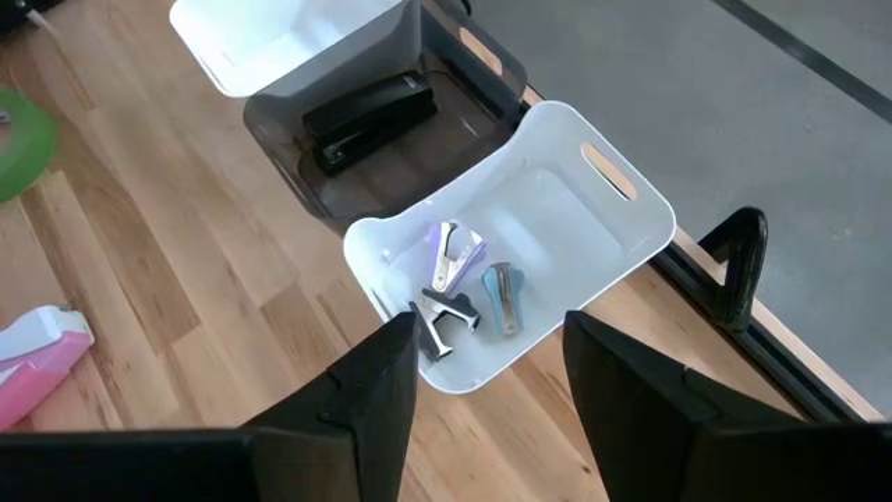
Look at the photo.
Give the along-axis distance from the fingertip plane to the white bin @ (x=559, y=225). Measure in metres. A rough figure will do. It's 0.27 m.
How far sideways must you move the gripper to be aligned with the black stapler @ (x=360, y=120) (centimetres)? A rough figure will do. About 9 cm to the left, I think.
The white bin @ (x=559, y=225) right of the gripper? Yes.
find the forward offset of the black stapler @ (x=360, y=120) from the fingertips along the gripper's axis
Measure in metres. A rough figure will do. About 0.30 m.
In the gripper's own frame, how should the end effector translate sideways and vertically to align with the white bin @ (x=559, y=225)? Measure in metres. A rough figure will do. Shift 0.08 m to the right and 0.06 m down.
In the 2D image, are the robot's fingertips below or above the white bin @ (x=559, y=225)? The robot's fingertips appear below the white bin @ (x=559, y=225) in the 2D image.
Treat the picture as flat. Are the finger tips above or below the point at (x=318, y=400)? The finger tips appear above the point at (x=318, y=400) in the picture.
